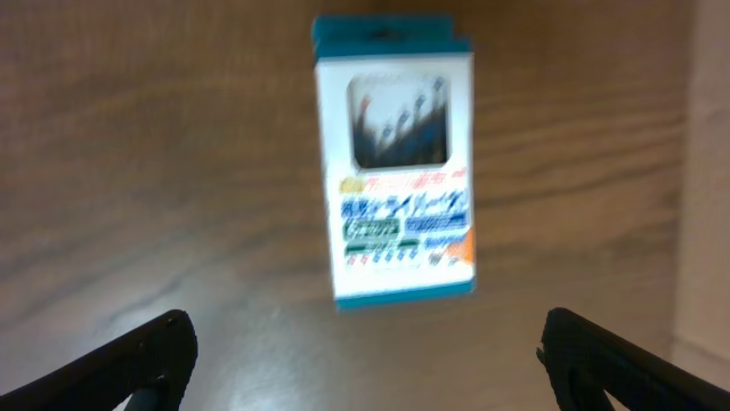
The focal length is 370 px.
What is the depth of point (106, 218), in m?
0.187
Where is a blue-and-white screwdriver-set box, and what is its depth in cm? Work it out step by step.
Location: (394, 69)
Edge pixels: (323, 164), (471, 154)
Size in the image = sqrt((471 - 323)**2 + (164 - 154)**2) = 148 px
Actual size ~ 7.4 cm
Depth = focal length * actual size / size in the image = 370 * 7.4 / 148 = 18.5 cm
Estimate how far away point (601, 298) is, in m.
0.239
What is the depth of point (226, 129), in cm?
19.0
